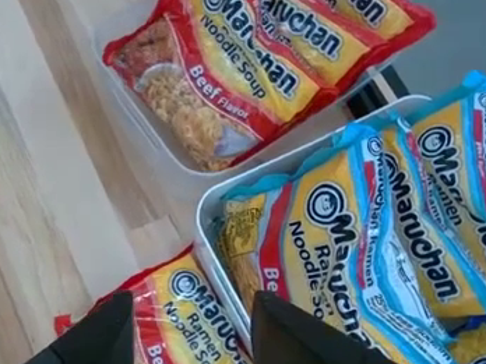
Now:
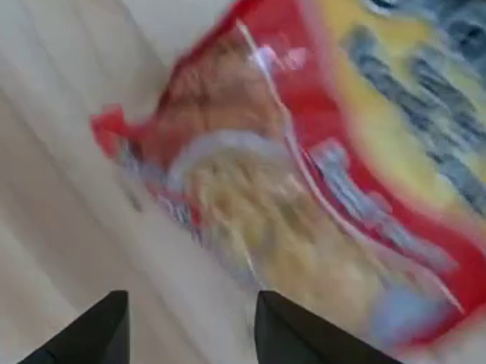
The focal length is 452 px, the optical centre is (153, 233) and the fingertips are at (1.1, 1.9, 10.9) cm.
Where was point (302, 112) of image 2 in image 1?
[146, 330]
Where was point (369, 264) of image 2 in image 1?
out of view
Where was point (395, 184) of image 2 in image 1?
out of view
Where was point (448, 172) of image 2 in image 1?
out of view
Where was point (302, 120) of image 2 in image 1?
[146, 332]
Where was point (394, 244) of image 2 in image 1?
out of view
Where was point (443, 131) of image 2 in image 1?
[201, 348]
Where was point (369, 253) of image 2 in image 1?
out of view
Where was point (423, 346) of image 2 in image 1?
out of view
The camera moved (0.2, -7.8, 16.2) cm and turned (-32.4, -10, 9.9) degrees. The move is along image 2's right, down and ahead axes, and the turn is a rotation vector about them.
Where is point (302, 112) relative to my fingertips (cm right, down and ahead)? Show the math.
Match in image 1: (146, 330)
Lens distortion: small
Without the rotation = (146, 330) rotated by (32.4, 10, -9.9) degrees = (223, 58)
Disparity in x = 223 - 302 = -79 px
Pixels from centre = 223 - 153 = 70 px
Depth = (focal length * move right - pixels from centre * move ahead) / disparity = (452 * 0.2 - 70 * 16.2) / (-79) = (90.4 - 1134) / (-79) = -1043.6 / (-79) = 13.2 cm
Right of the camera = (x - centre x) * depth / focal length = (302 - 153) * 13.2 / 452 = 4.4 cm
Down from the camera = (y - centre y) * depth / focal length = (112 - 233) * 13.2 / 452 = -3.5 cm
From the fingertips = (right, down, depth) - fingertips = (4.4, -3.5, 13.2) - (1.1, 1.9, 10.9) = (3.3, -5.4, 2.3) cm
If I closed now, would that point be between the fingertips? no
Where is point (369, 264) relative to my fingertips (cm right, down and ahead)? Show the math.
Match in image 1: out of view, so can't triangulate
Depth ≈ 13.7 cm
Right of the camera = (x - centre x) * depth / focal length = (369 - 153) * 13.7 / 452 = 6.5 cm
Down from the camera = (y - centre y) * depth / focal length = (264 - 233) * 13.7 / 452 = 0.9 cm
From the fingertips = (right, down, depth) - fingertips = (6.5, 0.9, 13.7) - (1.1, 1.9, 10.9) = (5.4, -1.0, 2.8) cm
If I closed now, would that point be between the fingertips? no
